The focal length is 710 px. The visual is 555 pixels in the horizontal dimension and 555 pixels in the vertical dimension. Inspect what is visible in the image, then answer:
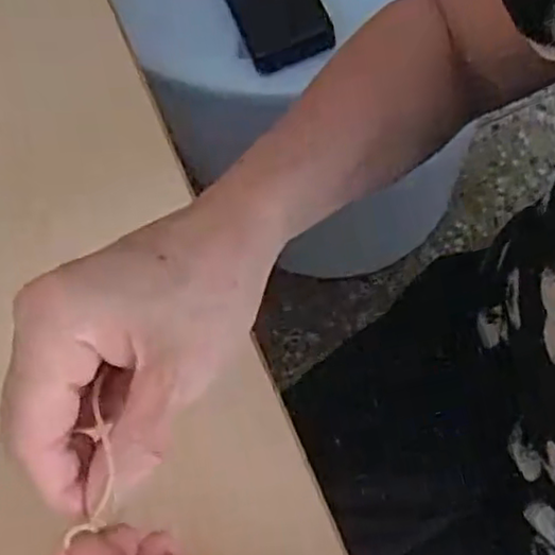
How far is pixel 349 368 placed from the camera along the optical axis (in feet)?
1.93

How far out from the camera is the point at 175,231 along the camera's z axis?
10.47 inches

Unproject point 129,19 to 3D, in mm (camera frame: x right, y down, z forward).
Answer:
(-120, -214, 634)

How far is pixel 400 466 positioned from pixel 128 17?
1.447 feet

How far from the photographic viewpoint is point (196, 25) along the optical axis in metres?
0.64

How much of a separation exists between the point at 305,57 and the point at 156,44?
0.409 feet

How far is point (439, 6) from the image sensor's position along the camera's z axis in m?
0.40

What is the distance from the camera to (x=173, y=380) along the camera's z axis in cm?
25.4

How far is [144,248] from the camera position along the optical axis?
0.26 meters

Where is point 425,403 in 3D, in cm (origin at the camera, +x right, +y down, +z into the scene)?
(12.7, 10.9, 58.5)

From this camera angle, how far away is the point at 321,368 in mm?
585

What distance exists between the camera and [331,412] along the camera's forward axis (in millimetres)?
573

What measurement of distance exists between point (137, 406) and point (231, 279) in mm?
56

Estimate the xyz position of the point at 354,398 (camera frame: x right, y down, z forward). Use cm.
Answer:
(6.6, 10.2, 58.1)

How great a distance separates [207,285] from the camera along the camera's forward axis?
25.7 cm
